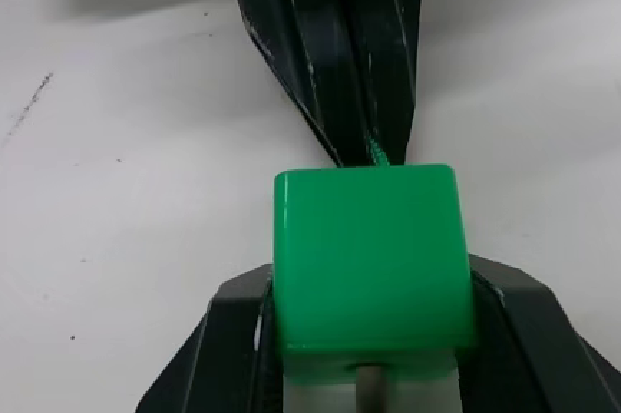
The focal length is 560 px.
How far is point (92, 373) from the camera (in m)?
0.101
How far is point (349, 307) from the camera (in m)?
0.077
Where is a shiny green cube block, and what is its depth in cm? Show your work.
Location: (370, 261)
Opposite edges: (274, 275), (469, 269)
Span in pixels = √((469 - 274)² + (275 - 269)²) = 195 px
Real span ≈ 2.7 cm
Depth = focal length · real span / span in pixels = 560 · 2.7 / 195 = 7.8 cm
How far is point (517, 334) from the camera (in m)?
0.067
